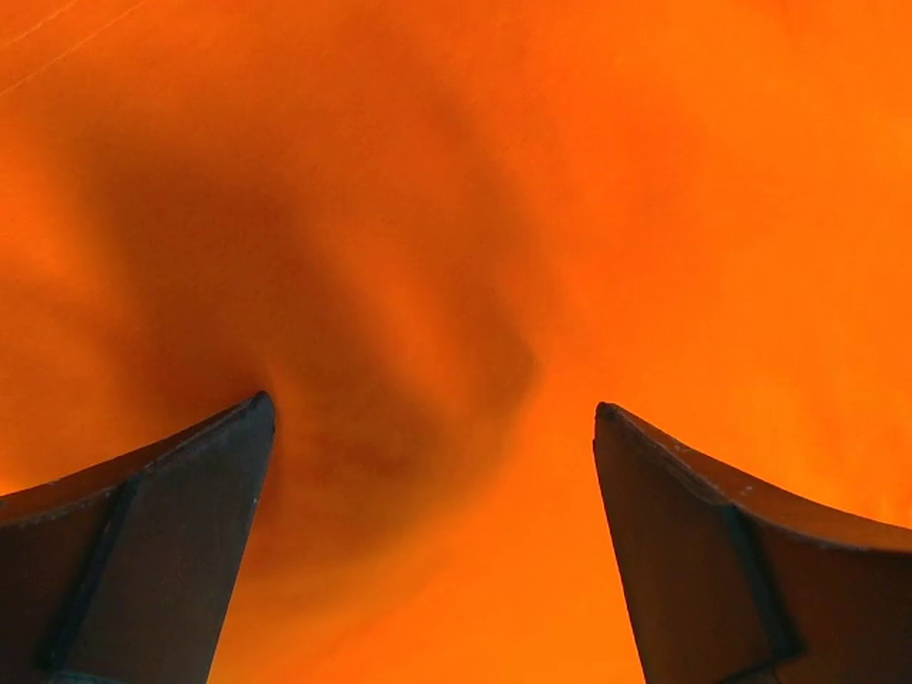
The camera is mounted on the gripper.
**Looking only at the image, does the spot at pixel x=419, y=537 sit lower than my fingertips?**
Yes.

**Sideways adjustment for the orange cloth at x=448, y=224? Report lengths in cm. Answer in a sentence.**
With respect to the gripper tips, the lateral displacement of the orange cloth is 0.4 centimetres right.

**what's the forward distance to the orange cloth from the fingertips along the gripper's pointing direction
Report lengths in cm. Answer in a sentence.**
The approach-axis offset between the TCP and the orange cloth is 3.6 centimetres.

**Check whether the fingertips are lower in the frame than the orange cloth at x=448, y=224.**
Yes.

